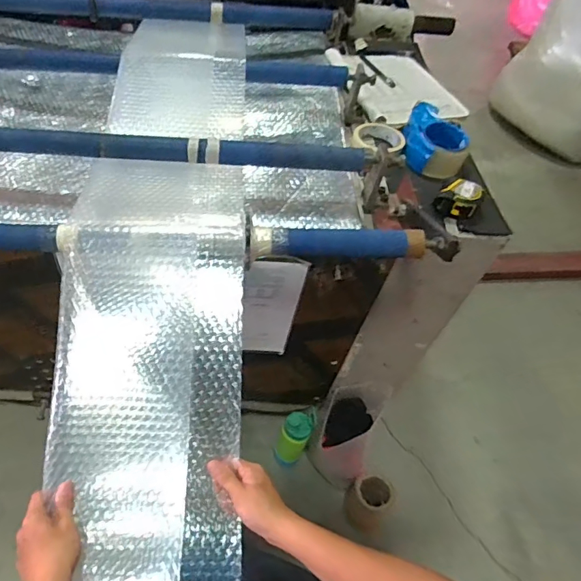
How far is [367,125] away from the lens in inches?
36.85

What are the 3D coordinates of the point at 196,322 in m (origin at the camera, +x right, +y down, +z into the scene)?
(-0.122, 0.042, 0.565)

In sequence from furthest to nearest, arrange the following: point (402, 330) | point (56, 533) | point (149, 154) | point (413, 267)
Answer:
1. point (402, 330)
2. point (413, 267)
3. point (149, 154)
4. point (56, 533)

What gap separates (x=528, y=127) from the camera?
2.58 metres

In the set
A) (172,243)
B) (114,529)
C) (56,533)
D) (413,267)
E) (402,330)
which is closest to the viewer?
(56,533)

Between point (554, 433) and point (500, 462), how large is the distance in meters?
0.17

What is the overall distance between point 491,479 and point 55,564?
4.130ft

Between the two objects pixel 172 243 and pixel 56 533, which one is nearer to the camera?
pixel 56 533

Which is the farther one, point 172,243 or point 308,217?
point 308,217

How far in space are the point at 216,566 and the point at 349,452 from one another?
2.452 ft

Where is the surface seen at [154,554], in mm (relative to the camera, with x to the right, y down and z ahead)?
(-154, 299, 477)

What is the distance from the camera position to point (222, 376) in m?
0.56

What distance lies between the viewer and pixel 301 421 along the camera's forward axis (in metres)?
1.12

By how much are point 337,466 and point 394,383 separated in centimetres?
28.3

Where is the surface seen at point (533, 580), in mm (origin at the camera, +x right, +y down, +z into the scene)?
(571, 705, 1163)

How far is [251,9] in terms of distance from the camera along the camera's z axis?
1175 mm

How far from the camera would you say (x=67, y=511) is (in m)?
0.47

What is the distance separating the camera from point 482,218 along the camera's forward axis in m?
0.83

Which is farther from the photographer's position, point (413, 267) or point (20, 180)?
point (413, 267)

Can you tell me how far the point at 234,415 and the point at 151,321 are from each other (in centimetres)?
15.6

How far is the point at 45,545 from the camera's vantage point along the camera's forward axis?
42.1 cm

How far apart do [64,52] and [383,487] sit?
1.33 meters

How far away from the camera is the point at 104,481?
50.4 centimetres
